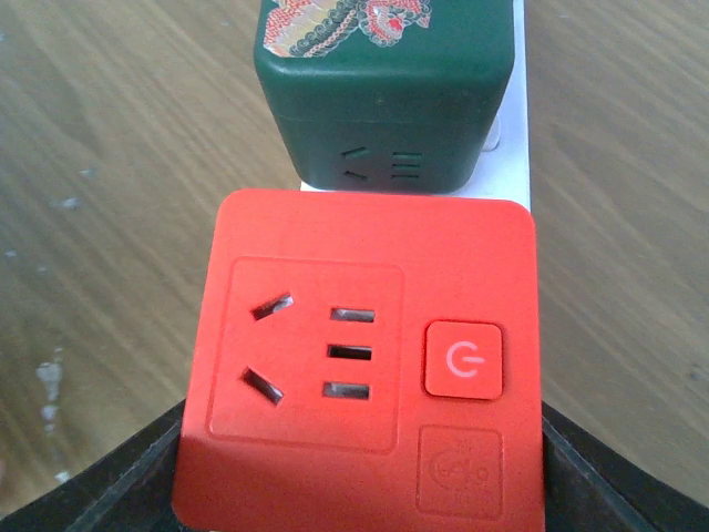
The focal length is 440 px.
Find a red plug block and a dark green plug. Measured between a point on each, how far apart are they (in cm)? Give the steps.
Red plug block: pixel (366, 396), depth ≈ 7.0 cm
Dark green plug: pixel (384, 89), depth ≈ 8.8 cm
Offset in the image plane ≈ 5.7 cm
Depth offset = 8.8 − 7.0 = 1.8 cm
Total distance = √(offset in the image plane² + depth offset²) = √(5.7² + 1.8²) = 6.0 cm
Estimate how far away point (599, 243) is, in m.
0.173
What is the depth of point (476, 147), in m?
0.111
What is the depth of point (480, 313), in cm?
7.1
